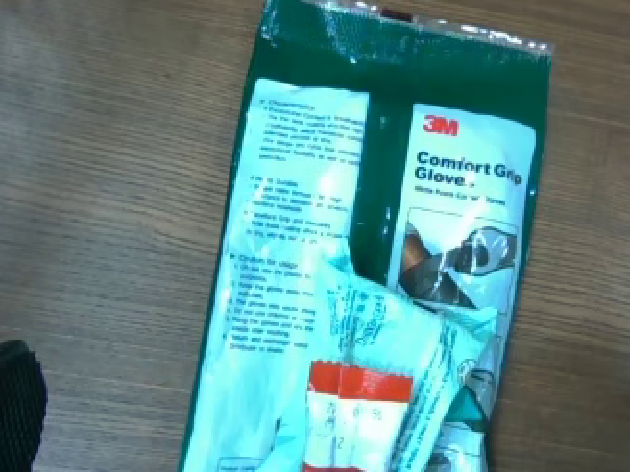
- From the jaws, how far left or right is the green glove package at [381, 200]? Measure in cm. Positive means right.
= +0.5
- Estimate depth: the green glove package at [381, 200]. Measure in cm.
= 26.8
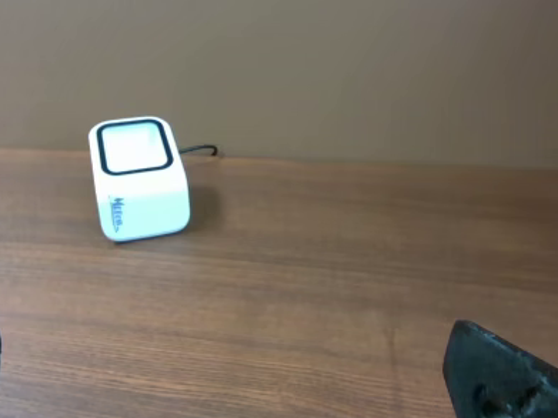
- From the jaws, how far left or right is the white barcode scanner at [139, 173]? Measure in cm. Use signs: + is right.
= -8.4
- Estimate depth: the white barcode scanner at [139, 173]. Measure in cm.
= 45.6
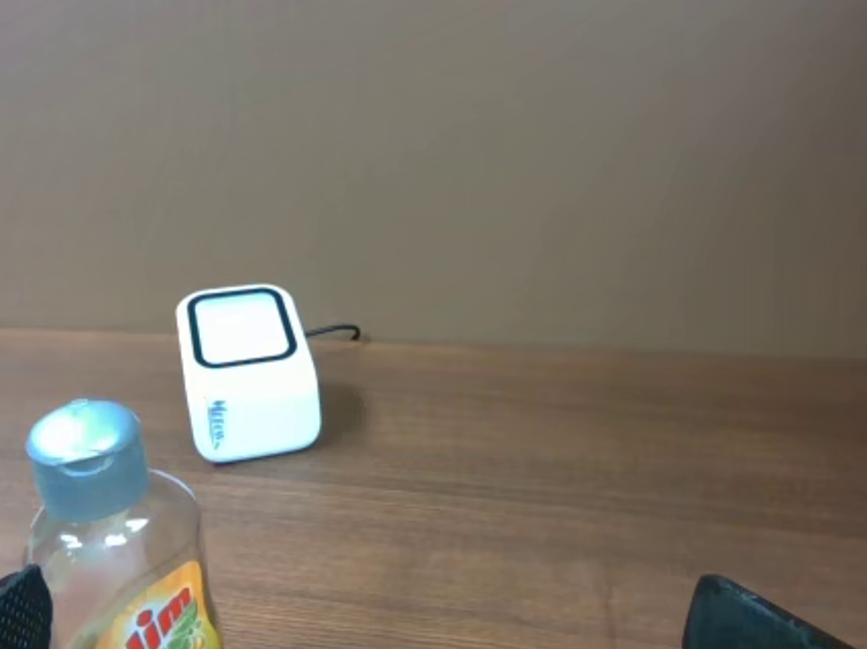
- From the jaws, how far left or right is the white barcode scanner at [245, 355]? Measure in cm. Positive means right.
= -8.9
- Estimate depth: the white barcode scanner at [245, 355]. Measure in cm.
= 46.5
